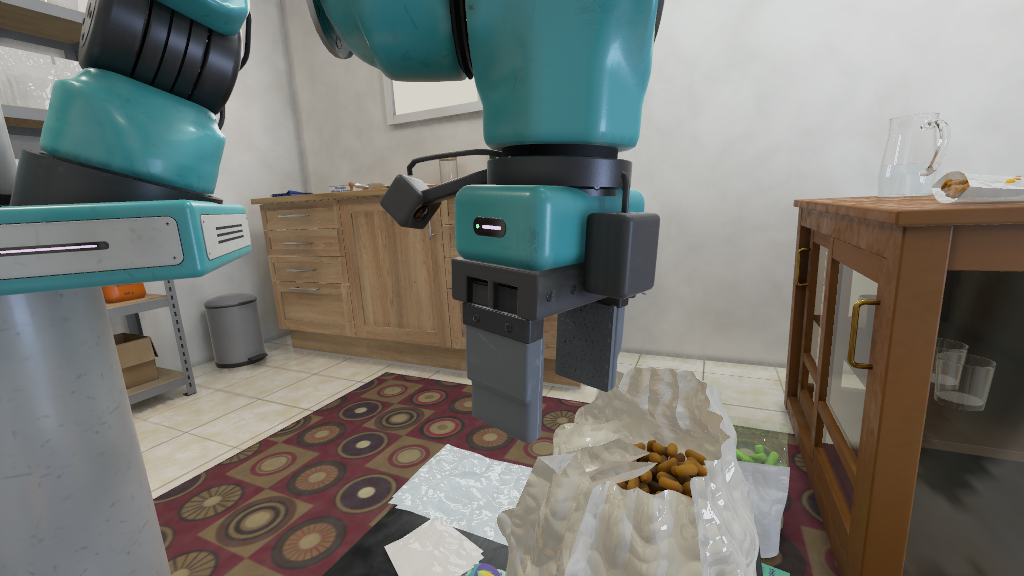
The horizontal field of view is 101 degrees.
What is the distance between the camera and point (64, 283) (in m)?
0.404

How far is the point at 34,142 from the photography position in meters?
1.802

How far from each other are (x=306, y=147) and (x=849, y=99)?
3005 millimetres

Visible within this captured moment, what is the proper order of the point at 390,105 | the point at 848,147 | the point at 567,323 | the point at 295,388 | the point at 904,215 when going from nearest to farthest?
1. the point at 567,323
2. the point at 904,215
3. the point at 848,147
4. the point at 295,388
5. the point at 390,105

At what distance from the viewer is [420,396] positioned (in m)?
1.856

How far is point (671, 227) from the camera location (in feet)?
6.718

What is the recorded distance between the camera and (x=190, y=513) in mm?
1193

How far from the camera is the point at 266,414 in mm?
1775

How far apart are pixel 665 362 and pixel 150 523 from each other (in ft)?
6.435

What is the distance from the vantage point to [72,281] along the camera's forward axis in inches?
15.97

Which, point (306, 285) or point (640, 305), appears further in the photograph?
point (306, 285)

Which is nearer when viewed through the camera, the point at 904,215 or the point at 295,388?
the point at 904,215

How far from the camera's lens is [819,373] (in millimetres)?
1145

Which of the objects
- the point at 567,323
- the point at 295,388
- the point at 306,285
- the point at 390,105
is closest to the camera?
the point at 567,323

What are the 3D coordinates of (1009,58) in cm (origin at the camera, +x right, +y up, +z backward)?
(171.6, 79.2, -148.0)

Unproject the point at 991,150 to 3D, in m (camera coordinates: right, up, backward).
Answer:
(1.724, 0.494, -1.543)

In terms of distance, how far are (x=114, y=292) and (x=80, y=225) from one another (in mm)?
1911

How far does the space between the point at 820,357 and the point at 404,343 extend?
1754mm

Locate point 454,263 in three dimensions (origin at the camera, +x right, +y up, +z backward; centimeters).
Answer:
(-2.7, 1.1, -20.1)

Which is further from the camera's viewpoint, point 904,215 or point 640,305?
point 640,305

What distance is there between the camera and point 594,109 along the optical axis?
0.559ft

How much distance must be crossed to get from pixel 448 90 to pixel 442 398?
1668mm

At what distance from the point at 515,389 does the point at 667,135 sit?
2063mm
